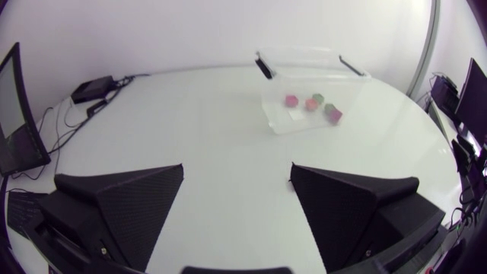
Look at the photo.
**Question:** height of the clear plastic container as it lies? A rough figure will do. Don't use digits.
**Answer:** One hundred seventy-nine millimetres

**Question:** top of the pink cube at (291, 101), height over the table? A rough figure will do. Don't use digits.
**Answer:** One hundred eighteen millimetres

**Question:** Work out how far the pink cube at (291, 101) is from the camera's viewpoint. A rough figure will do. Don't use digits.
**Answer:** Three hundred sixty-three millimetres

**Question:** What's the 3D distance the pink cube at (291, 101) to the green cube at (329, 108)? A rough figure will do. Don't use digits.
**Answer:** One hundred twenty-eight millimetres

